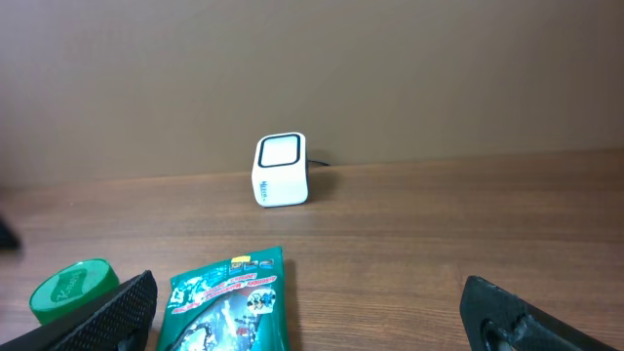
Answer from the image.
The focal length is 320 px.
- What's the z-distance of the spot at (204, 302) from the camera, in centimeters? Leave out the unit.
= 32.5
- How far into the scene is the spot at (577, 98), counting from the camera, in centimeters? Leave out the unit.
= 50.6
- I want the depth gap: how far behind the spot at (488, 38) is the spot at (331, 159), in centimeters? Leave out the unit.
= 14.8
